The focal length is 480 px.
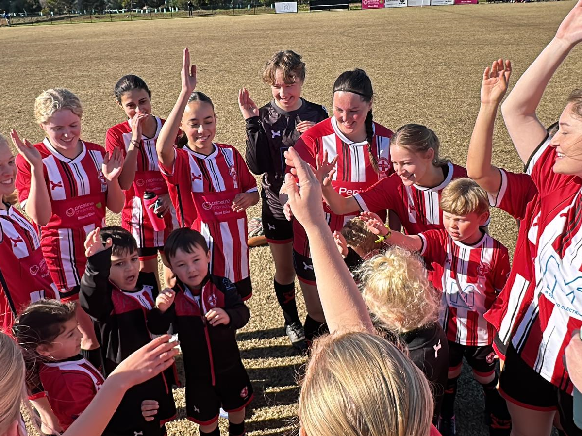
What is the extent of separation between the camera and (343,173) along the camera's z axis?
350cm

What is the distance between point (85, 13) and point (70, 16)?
404cm

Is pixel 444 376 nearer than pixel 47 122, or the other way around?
pixel 444 376

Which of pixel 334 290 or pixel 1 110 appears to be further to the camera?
pixel 1 110

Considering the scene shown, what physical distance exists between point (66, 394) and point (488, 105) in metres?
2.55

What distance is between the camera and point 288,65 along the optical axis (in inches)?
157

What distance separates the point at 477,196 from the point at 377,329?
3.38ft

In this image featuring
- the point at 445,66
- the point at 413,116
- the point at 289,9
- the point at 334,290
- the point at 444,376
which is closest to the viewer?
the point at 334,290

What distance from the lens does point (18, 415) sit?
4.76ft

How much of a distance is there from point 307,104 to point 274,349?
2173 mm

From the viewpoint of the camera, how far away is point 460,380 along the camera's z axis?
343 cm

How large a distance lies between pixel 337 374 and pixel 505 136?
834 centimetres

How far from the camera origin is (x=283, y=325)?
4.23m

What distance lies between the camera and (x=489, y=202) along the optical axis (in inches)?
105

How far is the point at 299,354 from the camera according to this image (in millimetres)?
3883

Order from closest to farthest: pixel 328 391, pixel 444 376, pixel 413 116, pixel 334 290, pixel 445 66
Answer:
pixel 328 391
pixel 334 290
pixel 444 376
pixel 413 116
pixel 445 66

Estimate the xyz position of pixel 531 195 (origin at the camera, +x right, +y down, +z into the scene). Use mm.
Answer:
(1282, -119, 2553)

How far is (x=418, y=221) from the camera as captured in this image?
10.3 feet

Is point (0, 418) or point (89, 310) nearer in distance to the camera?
point (0, 418)

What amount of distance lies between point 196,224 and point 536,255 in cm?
246

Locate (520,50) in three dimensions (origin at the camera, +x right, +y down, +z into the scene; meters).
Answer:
(7.77, -5.68, 16.23)

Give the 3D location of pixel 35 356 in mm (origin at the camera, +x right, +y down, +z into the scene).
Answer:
(-1256, 681, 2367)

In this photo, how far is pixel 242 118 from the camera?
33.5ft
